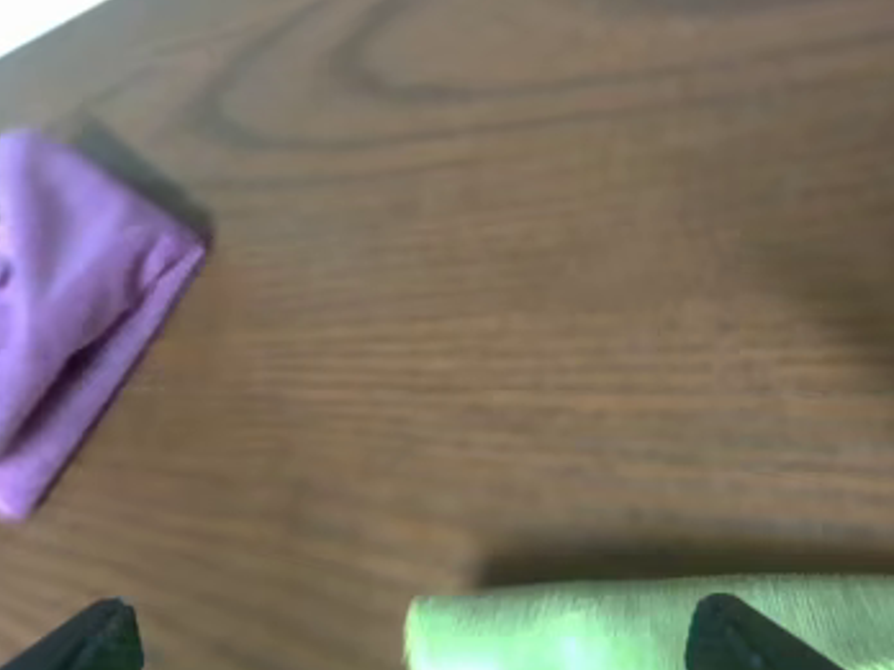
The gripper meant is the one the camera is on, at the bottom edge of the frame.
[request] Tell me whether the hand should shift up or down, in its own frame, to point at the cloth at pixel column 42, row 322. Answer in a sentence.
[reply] To aim directly at the cloth at pixel column 42, row 322, the end effector must shift, in its own frame, down.
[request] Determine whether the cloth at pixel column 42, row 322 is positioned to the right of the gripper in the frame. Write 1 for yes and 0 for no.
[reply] 0
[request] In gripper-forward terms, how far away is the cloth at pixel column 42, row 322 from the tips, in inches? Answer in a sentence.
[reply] For the fingertips to be even with the cloth at pixel column 42, row 322, the arm must advance 8.7 in.
